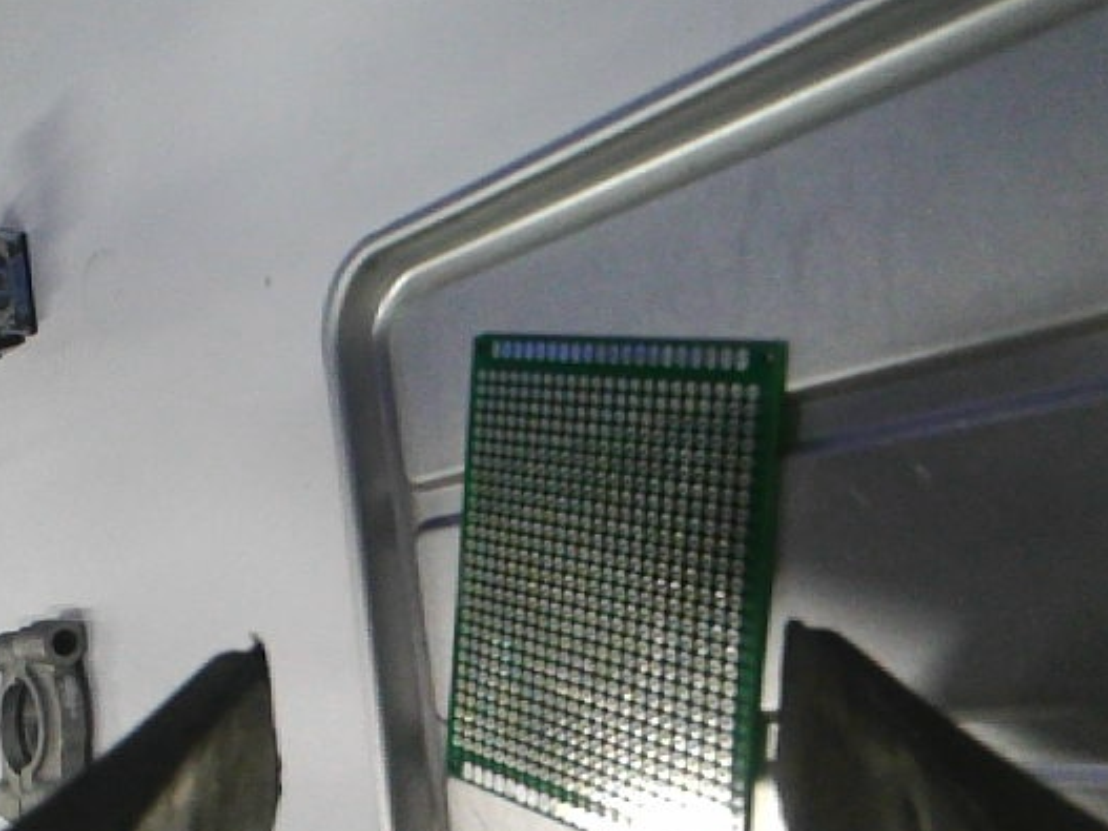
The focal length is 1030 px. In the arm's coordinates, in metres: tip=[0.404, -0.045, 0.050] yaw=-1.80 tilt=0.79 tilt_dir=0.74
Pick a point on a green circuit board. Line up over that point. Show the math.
Green circuit board: pixel (621, 463)
Where the gripper would land: (725, 664)
Gap right in the image ≈ -0.016 m
Gap up in the image ≈ 0.029 m
Image right, in the arm's axes = (cos(yaw), sin(yaw)) = (cos(-1.80), sin(-1.80)) = (-0.227, -0.974)
Image up, in the arm's axes = (-sin(yaw), cos(yaw)) = (0.974, -0.227)
Move = gap right × image right + gap up × image up = -0.016 × (-0.227, -0.974) + 0.029 × (0.974, -0.227) = (0.032, 0.009) m
New position = tip + move = (0.404, -0.045) + (0.032, 0.009) = (0.436, -0.036) m
Length of the move = √(0.032² + 0.009²) = 0.033 m
Lined up already (within 0.02 m)? 0.033 ≥ 0.02, so no
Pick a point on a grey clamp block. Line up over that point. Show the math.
Grey clamp block: pixel (40, 691)
Where the gripper would land: (725, 664)
Gap right in the image ≈ -0.205 m
Gap up in the image ≈ -0.024 m
Image right, in the arm's axes = (cos(yaw), sin(yaw)) = (cos(-1.80), sin(-1.80)) = (-0.227, -0.974)
Image up, in the arm's axes = (-sin(yaw), cos(yaw)) = (0.974, -0.227)
Move = gap right × image right + gap up × image up = -0.205 × (-0.227, -0.974) + (-0.024) × (0.974, -0.227) = (0.023, 0.205) m
New position = tip + move = (0.404, -0.045) + (0.023, 0.205) = (0.427, 0.160) m
Length of the move = √(0.023² + 0.205²) = 0.206 m
Lined up already (within 0.02 m)? 0.206 ≥ 0.02, so no
